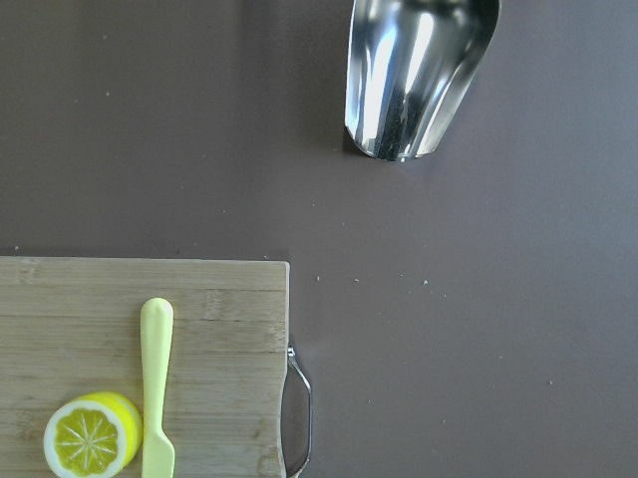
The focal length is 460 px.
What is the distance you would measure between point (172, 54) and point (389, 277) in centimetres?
23.3

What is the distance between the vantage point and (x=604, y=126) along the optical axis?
346 mm

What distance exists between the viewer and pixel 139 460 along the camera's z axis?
12.78 inches

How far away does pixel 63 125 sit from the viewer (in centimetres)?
34.5

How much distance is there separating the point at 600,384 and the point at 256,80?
0.348 metres

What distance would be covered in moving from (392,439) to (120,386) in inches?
8.01

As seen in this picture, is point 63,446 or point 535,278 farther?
point 535,278

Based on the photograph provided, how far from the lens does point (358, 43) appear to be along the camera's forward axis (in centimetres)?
31.5

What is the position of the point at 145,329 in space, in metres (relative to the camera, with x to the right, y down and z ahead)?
(-0.122, 0.064, 0.320)

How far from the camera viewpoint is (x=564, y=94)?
0.346 meters

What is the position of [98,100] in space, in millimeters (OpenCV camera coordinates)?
(-166, -103, 345)

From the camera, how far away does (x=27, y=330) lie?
328 mm

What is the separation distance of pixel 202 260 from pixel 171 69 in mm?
146

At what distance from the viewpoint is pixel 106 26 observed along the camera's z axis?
34.4cm

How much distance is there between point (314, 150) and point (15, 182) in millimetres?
226

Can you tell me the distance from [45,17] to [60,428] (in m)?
0.298

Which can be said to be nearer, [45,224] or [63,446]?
[63,446]

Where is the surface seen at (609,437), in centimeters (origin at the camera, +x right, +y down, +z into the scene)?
(22.1, 15.3, 35.0)

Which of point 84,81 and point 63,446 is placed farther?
point 84,81

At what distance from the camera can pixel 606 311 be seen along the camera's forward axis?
0.348 meters

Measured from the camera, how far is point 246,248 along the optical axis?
13.64 inches
